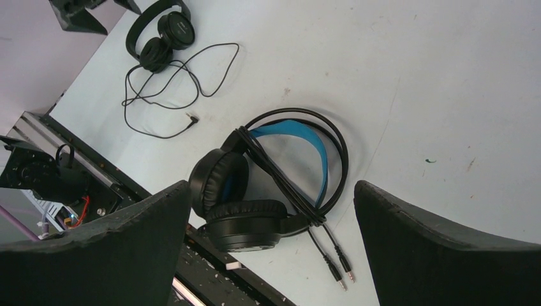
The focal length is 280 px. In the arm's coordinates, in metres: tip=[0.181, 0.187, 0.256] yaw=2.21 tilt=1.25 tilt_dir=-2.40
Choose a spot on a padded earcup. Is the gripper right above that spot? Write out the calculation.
Padded earcup: pixel (258, 207)
Spot straight below the gripper: (329, 225)
Gap right in the picture ≈ -0.071 m
Gap up in the picture ≈ 0.017 m
Picture right, in the arm's axes = (cos(yaw), sin(yaw)) = (cos(2.21), sin(2.21)) = (-0.597, 0.803)
Picture up, in the arm's axes = (-sin(yaw), cos(yaw)) = (-0.803, -0.597)
Move = gap right × picture right + gap up × picture up = -0.071 × (-0.597, 0.803) + 0.017 × (-0.803, -0.597) = (0.029, -0.067) m
Target = tip + move = (0.181, 0.187) + (0.029, -0.067) = (0.210, 0.120) m
Length of the move = √(0.029² + (-0.067)²) = 0.073 m
Lined up (within 0.02 m)? 0.073 ≥ 0.02, so no
